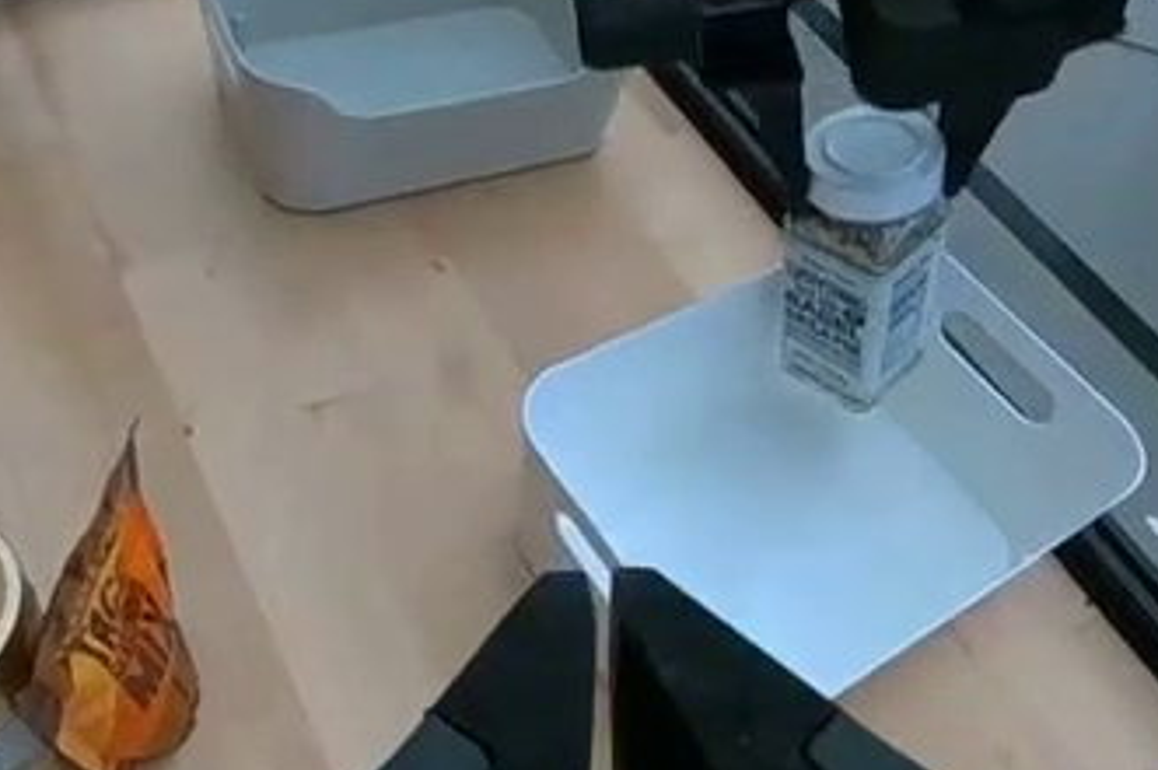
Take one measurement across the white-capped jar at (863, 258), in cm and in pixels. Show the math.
Real size ≈ 5.4 cm
Edge pixels: (783, 252), (940, 265)
Size in the image = √((940 − 783)² + (265 − 252)²) = 158 px
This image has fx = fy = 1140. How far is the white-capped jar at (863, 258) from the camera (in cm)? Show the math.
Depth = focal length × real size ÷ size in the image = 1140 × 5.4 ÷ 158 = 39.0 cm
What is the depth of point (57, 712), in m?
0.307
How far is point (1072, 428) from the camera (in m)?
0.418
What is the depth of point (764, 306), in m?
0.448
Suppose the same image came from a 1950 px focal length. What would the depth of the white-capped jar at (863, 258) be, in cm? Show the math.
Depth = focal length × real size ÷ size in the image = 1950 × 5.4 ÷ 158 = 66.6 cm
